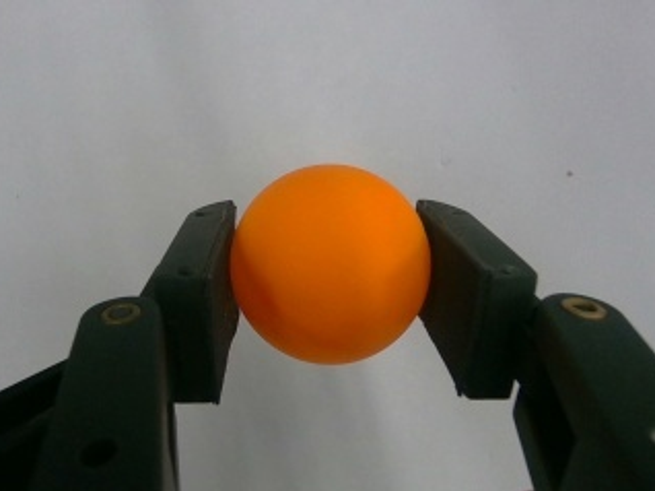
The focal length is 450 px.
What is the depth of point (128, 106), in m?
0.195
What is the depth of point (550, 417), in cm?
6.7
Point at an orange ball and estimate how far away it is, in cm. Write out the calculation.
Location: (328, 248)
Endpoints: (330, 166), (330, 362)
Size in the image = 362 - 166 = 196 px
True size ~ 4.1 cm
Distance from the camera = focal length * true size / size in the image = 450 * 4.1 / 196 = 9.4 cm
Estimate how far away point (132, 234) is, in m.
0.191
